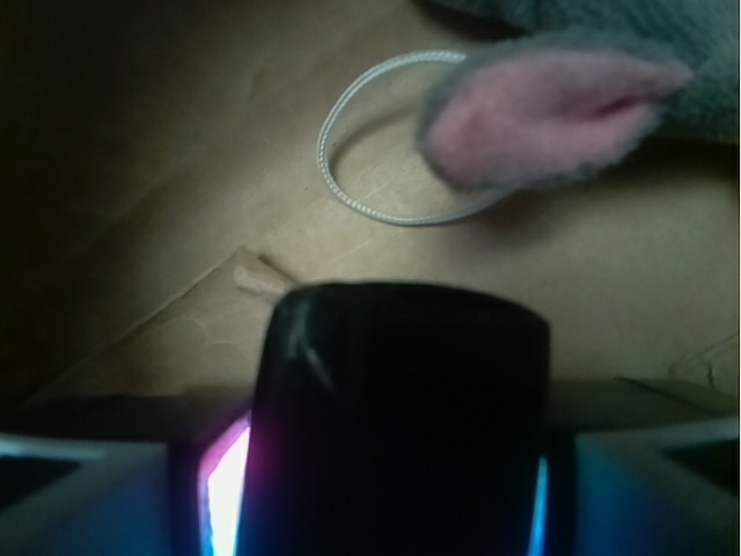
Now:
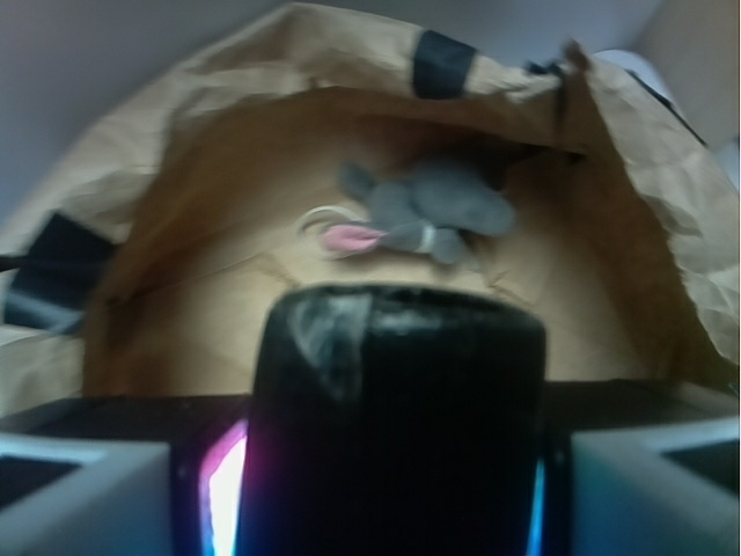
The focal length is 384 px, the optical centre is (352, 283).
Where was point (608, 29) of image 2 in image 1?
out of view
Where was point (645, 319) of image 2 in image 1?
out of view
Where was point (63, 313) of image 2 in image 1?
out of view
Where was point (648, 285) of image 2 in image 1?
out of view
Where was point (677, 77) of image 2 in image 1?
out of view
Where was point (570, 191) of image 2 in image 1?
out of view
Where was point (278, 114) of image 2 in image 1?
out of view
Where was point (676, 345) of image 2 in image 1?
out of view
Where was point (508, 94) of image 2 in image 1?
out of view
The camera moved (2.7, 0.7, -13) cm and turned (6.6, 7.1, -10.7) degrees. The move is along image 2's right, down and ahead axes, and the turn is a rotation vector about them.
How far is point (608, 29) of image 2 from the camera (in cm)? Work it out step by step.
Same point in image 1: out of view, so can't triangulate
Depth: about 18.9 cm
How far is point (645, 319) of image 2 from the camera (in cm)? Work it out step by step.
Same point in image 1: out of view, so can't triangulate
Depth: about 17.5 cm
